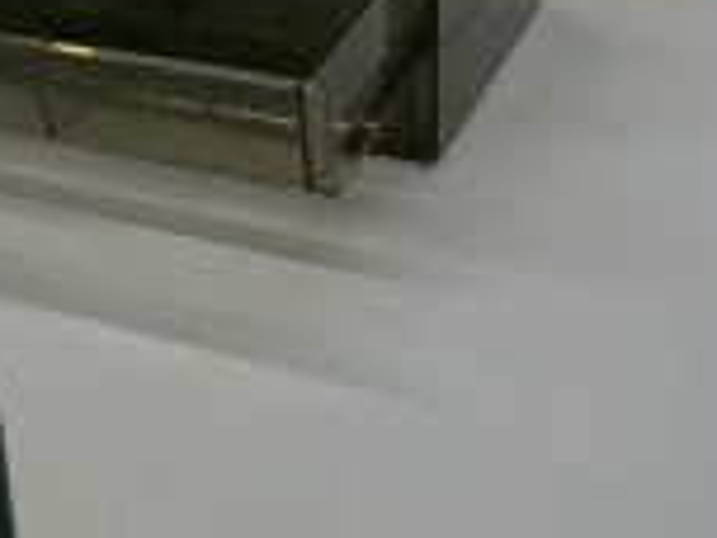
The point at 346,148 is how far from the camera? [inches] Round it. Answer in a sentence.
The estimated depth of the point at 346,148 from the camera is 10 in.

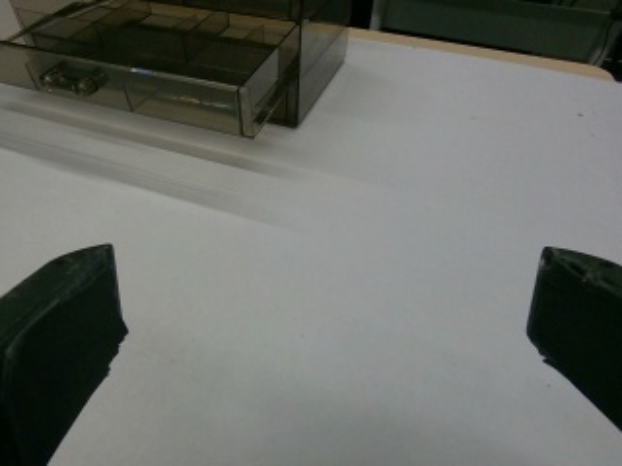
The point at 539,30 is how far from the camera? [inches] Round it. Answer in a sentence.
The estimated depth of the point at 539,30 from the camera is 50 in.

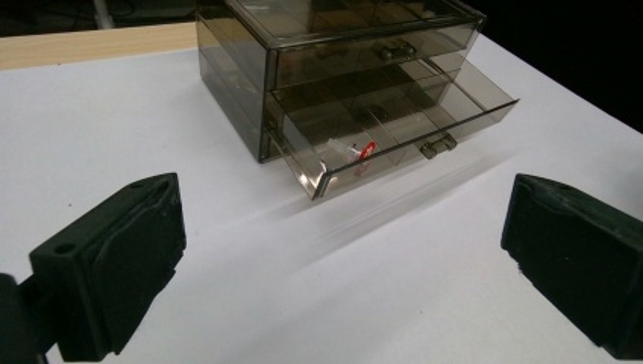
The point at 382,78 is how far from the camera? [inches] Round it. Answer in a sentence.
The estimated depth of the point at 382,78 from the camera is 11 in.

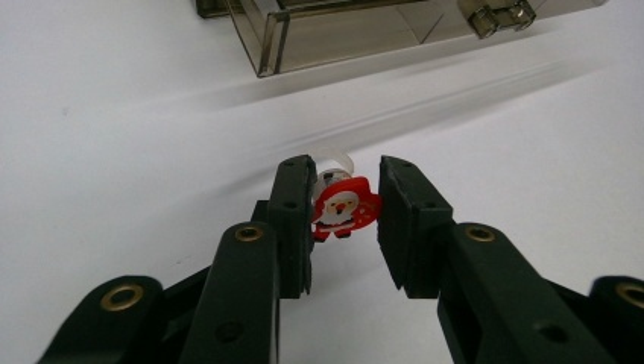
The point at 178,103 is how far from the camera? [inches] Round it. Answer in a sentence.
The estimated depth of the point at 178,103 from the camera is 6 in.

